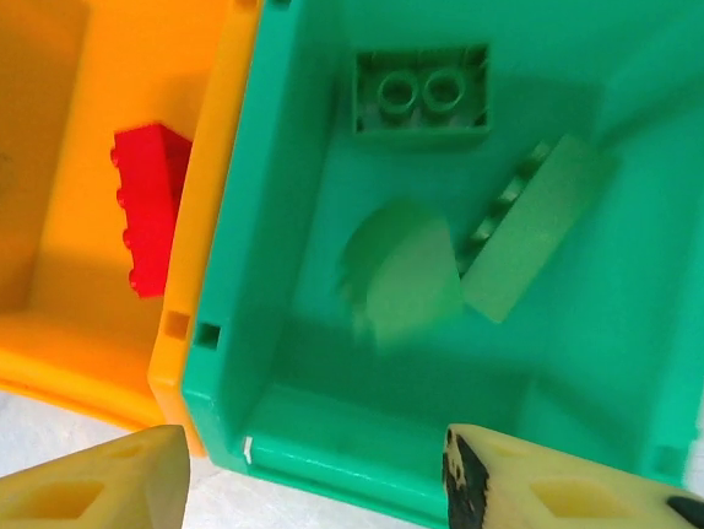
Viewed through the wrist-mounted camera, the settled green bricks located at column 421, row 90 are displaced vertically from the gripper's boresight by 0.054 meters up.
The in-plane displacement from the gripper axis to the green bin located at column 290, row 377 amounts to 0.009 meters to the left and 0.056 meters down.
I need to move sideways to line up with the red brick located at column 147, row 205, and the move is 0.061 meters to the left.
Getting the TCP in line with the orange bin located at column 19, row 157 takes 0.120 meters to the left and 0.027 meters up.
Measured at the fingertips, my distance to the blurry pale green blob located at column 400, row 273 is 0.086 meters.
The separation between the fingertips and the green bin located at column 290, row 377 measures 0.108 meters.
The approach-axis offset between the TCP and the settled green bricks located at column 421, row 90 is 0.118 meters.
